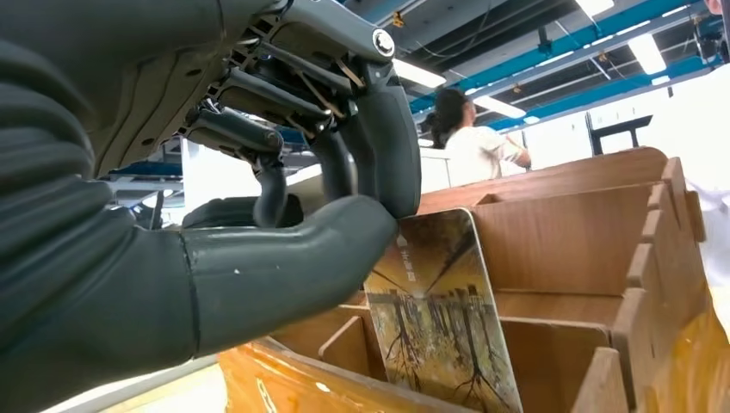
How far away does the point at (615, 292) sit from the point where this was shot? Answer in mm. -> I'd estimate 159 millimetres.
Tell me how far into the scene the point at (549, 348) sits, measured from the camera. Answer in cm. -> Roughly 9.8 centimetres from the viewpoint.
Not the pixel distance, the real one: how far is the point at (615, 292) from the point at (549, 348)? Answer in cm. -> The distance is about 8.6 centimetres.
